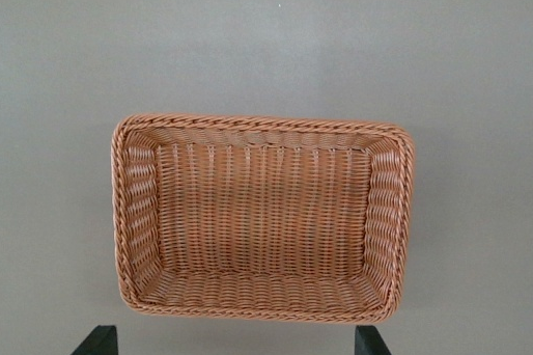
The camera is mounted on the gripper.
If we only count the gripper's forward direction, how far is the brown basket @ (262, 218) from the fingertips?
36.4 centimetres
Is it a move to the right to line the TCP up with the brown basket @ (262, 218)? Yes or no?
Yes
